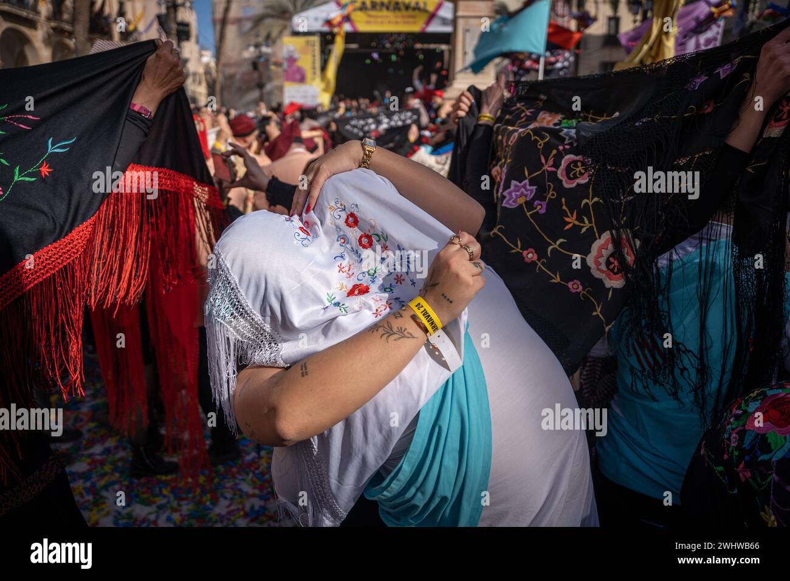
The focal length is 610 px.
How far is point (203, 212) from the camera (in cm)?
154.5
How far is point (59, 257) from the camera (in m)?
1.12
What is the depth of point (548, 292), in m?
1.27
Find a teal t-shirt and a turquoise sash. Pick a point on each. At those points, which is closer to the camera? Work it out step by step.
Teal t-shirt: at (662, 417), depth ≈ 118.4 cm
Turquoise sash: at (442, 457), depth ≈ 90.8 cm
Depths: 90.8 < 118.4
Closer: turquoise sash
